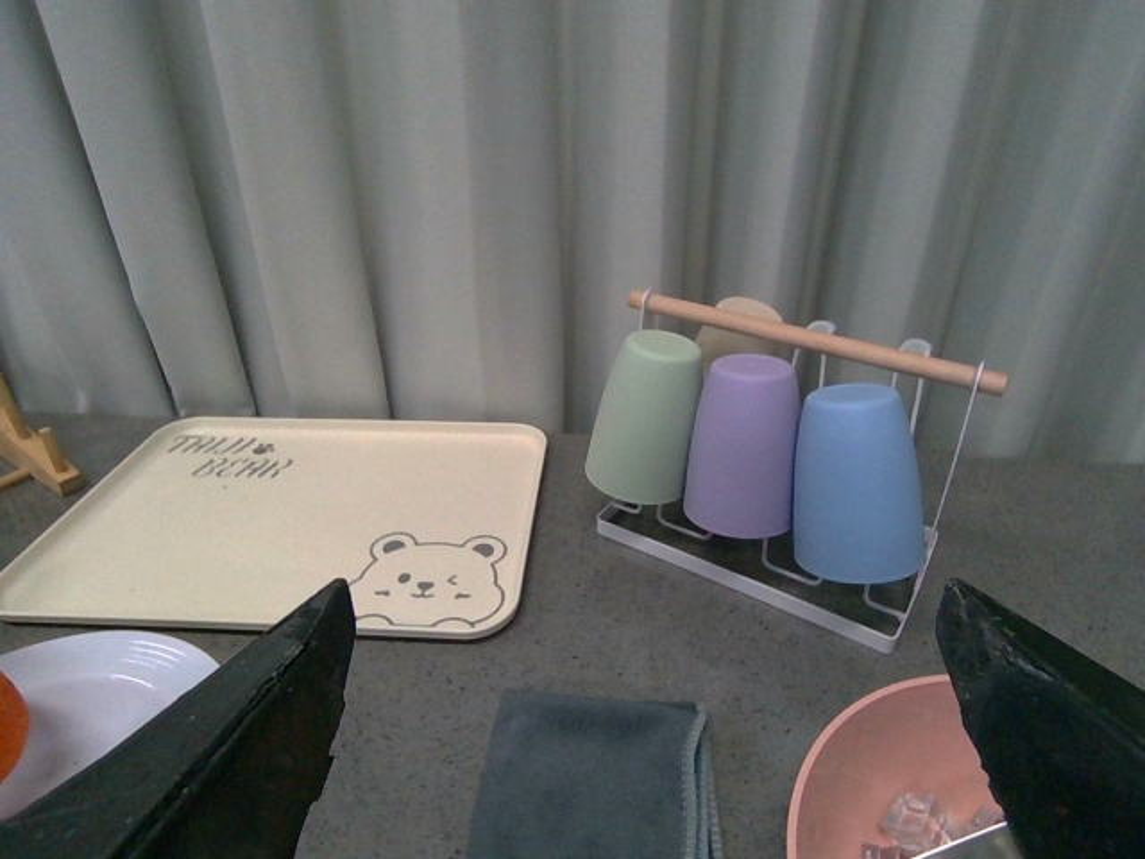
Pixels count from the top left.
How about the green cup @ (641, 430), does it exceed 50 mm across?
yep

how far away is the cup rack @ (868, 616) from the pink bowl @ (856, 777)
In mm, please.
180 mm

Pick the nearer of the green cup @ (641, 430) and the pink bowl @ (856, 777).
the pink bowl

